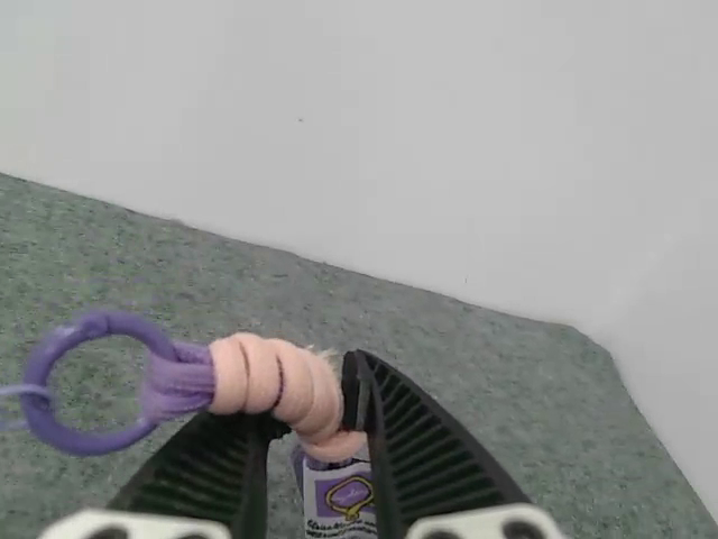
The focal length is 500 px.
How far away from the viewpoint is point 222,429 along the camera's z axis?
9.6cm

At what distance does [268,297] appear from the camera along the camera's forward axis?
1.390ft

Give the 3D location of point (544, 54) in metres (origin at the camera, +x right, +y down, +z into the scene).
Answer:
(0.152, -0.188, 0.443)

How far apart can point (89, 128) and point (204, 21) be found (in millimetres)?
128

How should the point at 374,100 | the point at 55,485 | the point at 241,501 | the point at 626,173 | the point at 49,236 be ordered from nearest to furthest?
the point at 241,501 < the point at 55,485 < the point at 49,236 < the point at 374,100 < the point at 626,173

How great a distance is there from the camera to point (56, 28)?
1.178 feet

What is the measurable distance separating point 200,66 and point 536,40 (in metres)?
0.280

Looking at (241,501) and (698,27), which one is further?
(698,27)

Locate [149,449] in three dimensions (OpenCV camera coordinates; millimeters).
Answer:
(-122, 100, 282)

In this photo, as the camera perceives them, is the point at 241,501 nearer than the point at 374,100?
Yes

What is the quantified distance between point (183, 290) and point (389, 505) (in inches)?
13.42

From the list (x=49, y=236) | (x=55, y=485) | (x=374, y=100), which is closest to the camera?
(x=55, y=485)

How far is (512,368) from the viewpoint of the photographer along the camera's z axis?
485 millimetres

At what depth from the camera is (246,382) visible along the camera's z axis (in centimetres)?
9.5

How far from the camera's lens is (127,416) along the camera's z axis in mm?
293

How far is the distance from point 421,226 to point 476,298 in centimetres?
13.6

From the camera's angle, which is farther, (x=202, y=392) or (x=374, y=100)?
(x=374, y=100)

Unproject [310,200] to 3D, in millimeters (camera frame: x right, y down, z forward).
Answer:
(-58, -67, 489)

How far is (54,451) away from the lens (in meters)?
0.261

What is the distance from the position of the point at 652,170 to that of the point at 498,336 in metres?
0.251

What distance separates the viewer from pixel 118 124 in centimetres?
41.0

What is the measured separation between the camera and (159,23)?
37.2cm

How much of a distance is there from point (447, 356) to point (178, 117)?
30.8cm
